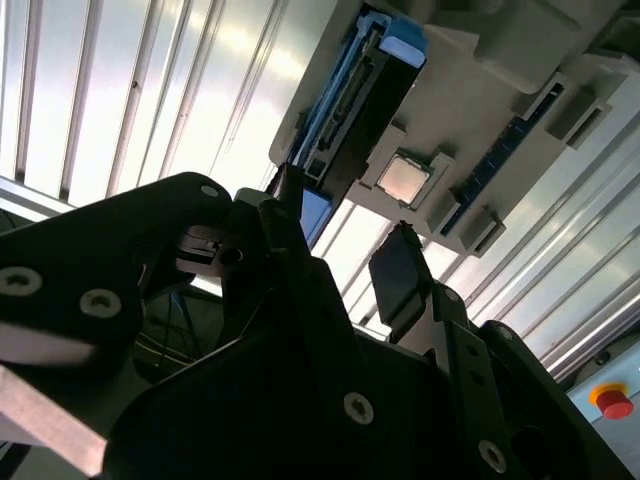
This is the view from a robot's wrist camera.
Which one's further back, pixel column 128, row 65 or pixel column 112, row 167?
[A] pixel column 128, row 65
[B] pixel column 112, row 167
B
How far is pixel column 294, row 106 from the red button at column 612, row 402?
[A] 41.6 cm
[B] 73.5 cm
A
camera distance: pixel column 431, row 304 less than the red button at column 612, row 402?
[A] Yes
[B] No
A
Looking at this photo, what's the depth of pixel column 551, row 14?
[A] 46.8 cm
[B] 83.5 cm
[C] 14.7 cm
[D] 26.2 cm
C
